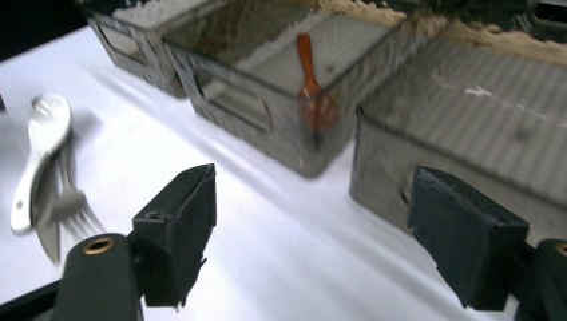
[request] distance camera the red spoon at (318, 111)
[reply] 6.8 inches
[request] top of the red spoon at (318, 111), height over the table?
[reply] 2.9 inches
